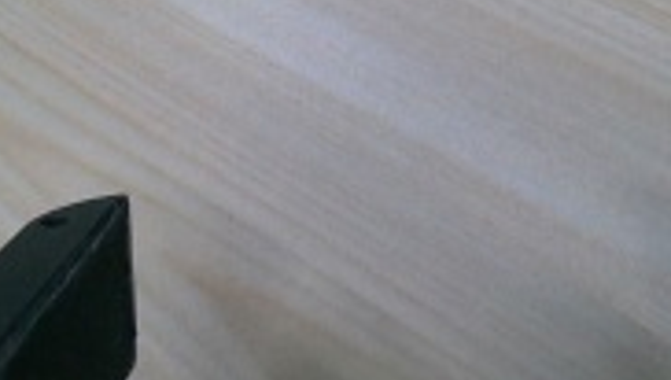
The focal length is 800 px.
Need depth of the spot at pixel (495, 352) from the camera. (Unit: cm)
11.7 centimetres
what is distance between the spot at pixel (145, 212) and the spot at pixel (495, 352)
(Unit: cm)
6.2 centimetres
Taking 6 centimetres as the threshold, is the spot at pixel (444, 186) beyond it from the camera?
yes
